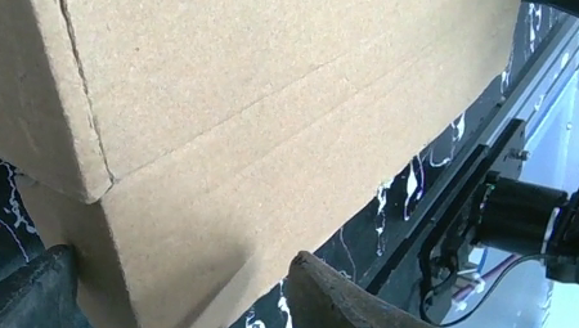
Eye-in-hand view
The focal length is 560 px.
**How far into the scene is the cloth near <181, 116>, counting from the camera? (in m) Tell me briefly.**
I can't spot any cloth.

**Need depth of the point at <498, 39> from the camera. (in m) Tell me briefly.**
It's 0.291 metres away.

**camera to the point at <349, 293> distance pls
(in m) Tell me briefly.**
It's roughly 0.109 metres from the lens.

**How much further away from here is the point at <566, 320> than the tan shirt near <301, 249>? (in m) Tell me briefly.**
This photo doesn't show any tan shirt.

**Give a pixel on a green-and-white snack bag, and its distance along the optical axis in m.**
I can't find the green-and-white snack bag in this picture.

